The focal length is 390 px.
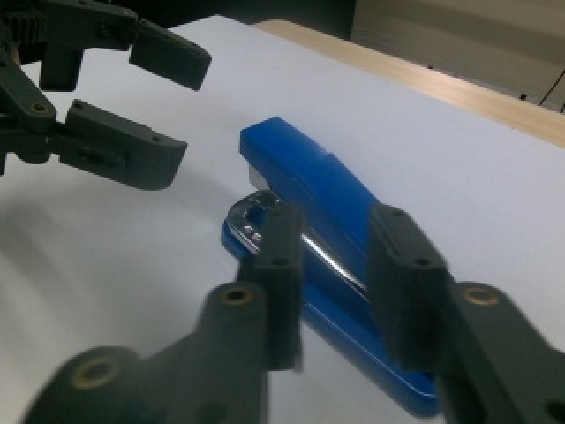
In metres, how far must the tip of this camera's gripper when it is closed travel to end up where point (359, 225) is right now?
0.040

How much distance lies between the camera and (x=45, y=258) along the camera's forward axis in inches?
8.04

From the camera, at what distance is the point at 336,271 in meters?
0.164

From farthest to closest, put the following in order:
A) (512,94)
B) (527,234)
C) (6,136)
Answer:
(512,94), (527,234), (6,136)

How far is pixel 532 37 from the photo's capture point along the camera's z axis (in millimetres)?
1096

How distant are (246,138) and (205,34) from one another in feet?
1.094

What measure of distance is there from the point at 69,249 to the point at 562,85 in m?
1.366

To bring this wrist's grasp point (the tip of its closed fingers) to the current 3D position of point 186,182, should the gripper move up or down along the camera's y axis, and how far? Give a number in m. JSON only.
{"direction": "up", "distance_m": 0.025}

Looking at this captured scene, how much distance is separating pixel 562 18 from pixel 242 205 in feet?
4.162

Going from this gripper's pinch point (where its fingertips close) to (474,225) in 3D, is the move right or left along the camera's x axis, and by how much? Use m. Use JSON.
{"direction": "right", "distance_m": 0.093}

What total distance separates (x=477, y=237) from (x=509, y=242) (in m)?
0.016

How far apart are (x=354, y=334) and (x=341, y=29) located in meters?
1.209

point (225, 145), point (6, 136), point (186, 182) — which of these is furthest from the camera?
point (225, 145)

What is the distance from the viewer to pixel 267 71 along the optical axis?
0.370m

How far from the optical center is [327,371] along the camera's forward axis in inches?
6.03

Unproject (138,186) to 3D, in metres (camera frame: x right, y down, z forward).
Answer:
(-0.054, -0.010, 0.147)

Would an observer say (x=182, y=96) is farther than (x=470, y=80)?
No

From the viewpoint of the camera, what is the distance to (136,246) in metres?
0.208

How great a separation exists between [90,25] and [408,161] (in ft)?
0.647

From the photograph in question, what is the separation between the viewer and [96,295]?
0.185m

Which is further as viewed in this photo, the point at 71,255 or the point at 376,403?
the point at 71,255

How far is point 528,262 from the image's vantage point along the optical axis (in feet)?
0.620

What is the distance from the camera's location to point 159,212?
227mm

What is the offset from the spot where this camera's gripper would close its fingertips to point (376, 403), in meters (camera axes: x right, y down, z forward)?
(0.022, 0.066, 0.031)

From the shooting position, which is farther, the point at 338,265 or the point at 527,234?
the point at 527,234

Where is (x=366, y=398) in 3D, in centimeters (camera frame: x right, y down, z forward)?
(3.2, 7.1, 14.5)

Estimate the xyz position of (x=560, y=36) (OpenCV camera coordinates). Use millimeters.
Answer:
(791, -500, 1048)
